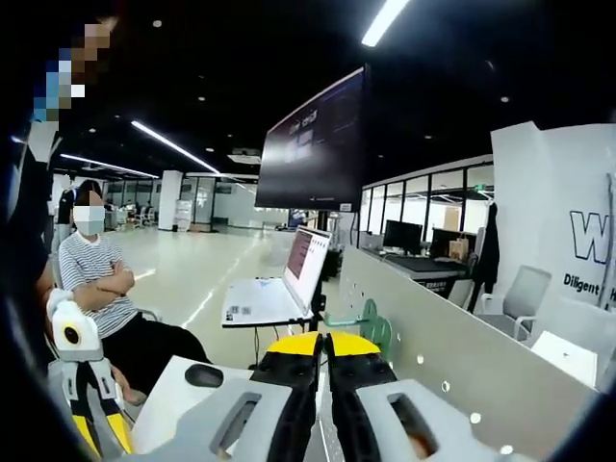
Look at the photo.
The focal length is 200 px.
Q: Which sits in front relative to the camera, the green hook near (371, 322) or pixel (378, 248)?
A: The green hook near (371, 322).
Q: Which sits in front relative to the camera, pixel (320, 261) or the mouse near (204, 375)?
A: The mouse near (204, 375).
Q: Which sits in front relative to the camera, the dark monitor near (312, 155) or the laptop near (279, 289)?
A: The dark monitor.
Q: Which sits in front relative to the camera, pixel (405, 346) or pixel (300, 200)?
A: Pixel (405, 346).
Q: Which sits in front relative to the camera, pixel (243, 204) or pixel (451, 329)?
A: Pixel (451, 329).
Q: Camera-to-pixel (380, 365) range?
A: 6.9cm.
